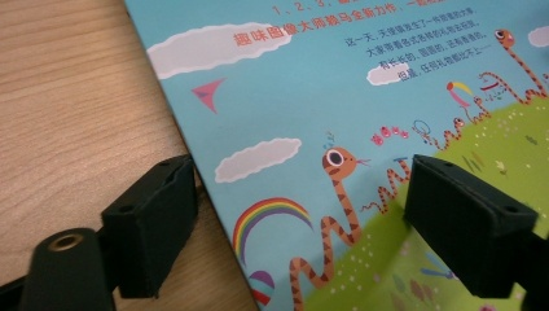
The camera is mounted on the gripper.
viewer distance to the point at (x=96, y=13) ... 12.5 centimetres
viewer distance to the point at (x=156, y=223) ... 6.5 centimetres
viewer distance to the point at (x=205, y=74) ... 9.6 centimetres
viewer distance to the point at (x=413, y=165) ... 9.0 centimetres
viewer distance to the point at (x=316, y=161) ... 9.4 centimetres
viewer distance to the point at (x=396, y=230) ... 9.3 centimetres
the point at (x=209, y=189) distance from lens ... 8.4 centimetres
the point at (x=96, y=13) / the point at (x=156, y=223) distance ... 11.2 centimetres
